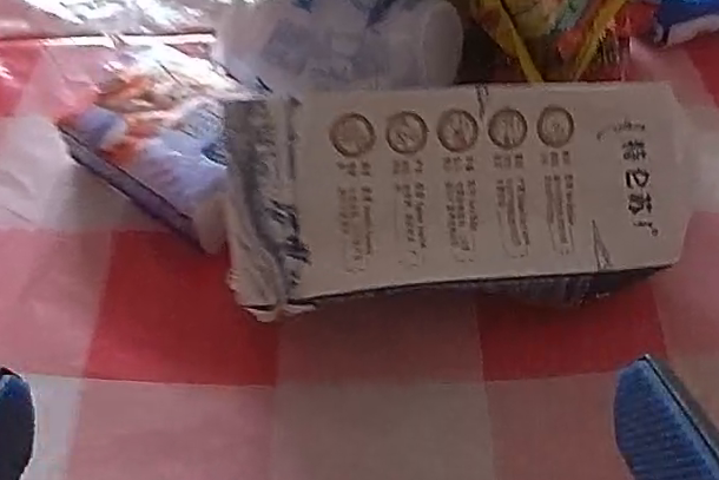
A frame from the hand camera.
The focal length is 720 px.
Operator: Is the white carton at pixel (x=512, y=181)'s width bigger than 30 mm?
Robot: yes
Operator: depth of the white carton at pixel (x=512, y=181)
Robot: approximately 193 mm
